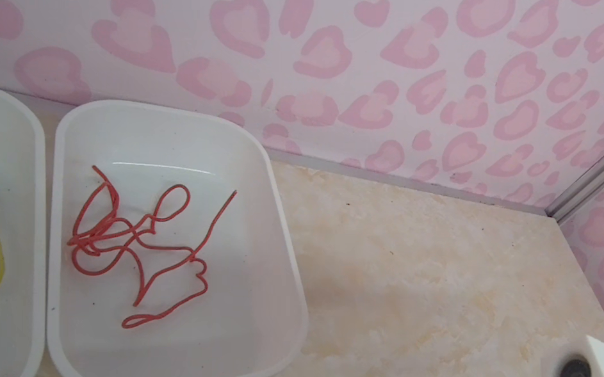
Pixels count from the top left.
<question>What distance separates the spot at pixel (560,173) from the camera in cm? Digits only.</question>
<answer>70.1</answer>
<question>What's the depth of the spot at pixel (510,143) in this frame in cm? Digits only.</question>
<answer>63.1</answer>
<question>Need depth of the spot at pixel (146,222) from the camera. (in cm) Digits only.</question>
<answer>42.3</answer>
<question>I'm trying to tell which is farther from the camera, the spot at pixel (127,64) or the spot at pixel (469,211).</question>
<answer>spot at pixel (469,211)</answer>
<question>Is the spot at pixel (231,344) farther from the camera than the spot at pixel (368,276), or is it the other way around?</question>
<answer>spot at pixel (368,276)</answer>
